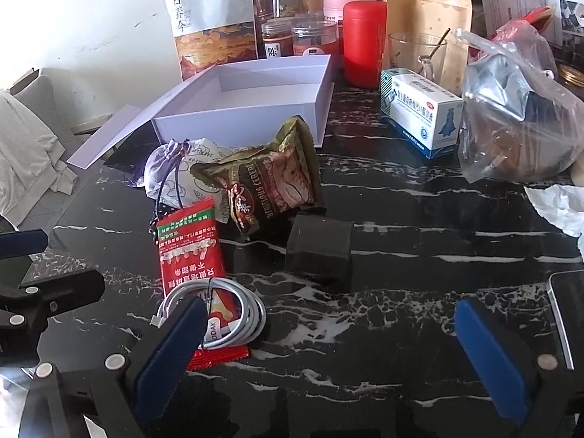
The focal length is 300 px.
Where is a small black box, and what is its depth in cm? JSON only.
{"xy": [318, 252], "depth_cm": 19.6}
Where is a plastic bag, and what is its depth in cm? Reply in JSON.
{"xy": [521, 124], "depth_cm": 22.7}
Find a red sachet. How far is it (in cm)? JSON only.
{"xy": [189, 248], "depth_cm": 21.6}
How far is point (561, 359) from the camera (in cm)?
15.0
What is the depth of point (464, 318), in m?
0.096
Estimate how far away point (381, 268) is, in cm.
22.6
